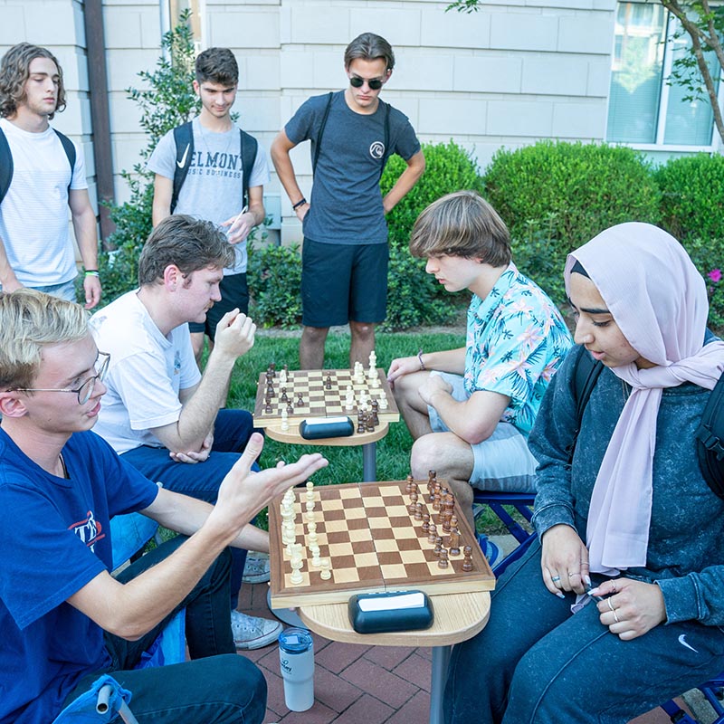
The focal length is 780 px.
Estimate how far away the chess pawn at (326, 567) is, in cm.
213.4
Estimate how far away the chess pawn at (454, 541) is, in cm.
227.5
